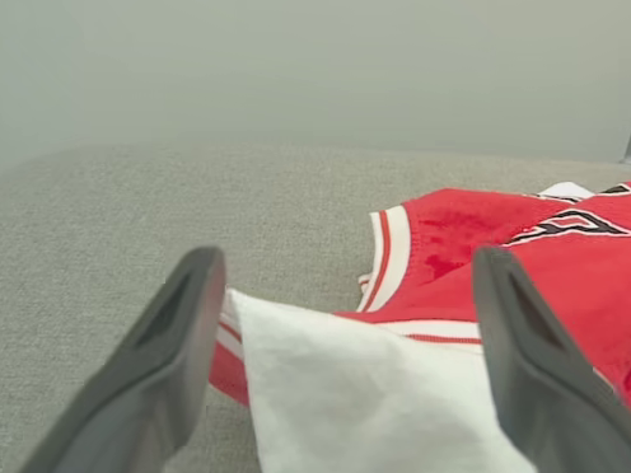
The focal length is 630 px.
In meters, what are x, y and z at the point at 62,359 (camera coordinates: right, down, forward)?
(-0.114, 0.056, 0.284)

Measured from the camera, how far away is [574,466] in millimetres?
69

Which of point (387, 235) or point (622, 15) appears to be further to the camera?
point (622, 15)

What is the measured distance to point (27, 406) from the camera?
0.857ft

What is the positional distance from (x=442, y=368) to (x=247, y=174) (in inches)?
11.19

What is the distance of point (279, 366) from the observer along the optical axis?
0.588 ft

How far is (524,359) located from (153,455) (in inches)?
1.91

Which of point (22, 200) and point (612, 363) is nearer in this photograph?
point (612, 363)

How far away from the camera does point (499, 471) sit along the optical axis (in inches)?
7.01

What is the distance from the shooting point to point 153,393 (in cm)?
7.6

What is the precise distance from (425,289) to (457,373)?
0.066 m

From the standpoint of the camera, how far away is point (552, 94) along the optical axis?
2.531ft

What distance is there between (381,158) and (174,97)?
42.2 cm

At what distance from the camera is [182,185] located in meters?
0.430

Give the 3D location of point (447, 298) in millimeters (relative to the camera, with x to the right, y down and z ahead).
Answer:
(51, 24, 239)

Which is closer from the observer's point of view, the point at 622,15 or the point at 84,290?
the point at 84,290

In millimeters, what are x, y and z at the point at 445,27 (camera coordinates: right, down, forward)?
(157, -250, 736)

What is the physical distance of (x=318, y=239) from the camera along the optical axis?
14.22 inches

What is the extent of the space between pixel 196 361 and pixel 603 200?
27.3cm

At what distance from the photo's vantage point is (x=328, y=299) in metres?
0.313

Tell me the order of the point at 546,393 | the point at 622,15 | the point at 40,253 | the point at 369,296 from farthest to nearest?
the point at 622,15, the point at 40,253, the point at 369,296, the point at 546,393

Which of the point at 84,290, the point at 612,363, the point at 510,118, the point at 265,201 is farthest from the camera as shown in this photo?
the point at 510,118

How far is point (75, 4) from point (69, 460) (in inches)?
31.23
